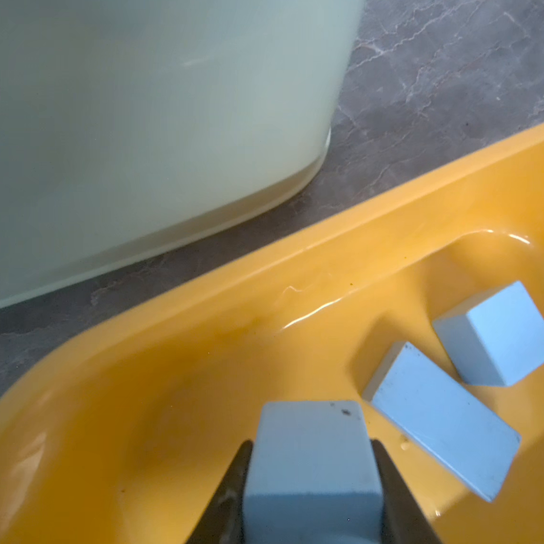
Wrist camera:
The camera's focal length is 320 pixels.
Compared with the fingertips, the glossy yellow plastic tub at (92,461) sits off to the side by 7.2 centimeters to the left.
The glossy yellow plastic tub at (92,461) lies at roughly 10.5 centimeters from the camera.
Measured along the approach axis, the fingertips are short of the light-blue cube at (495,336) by 3.7 centimeters.
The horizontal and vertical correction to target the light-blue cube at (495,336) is 7.2 centimeters to the right and 0.9 centimeters up.
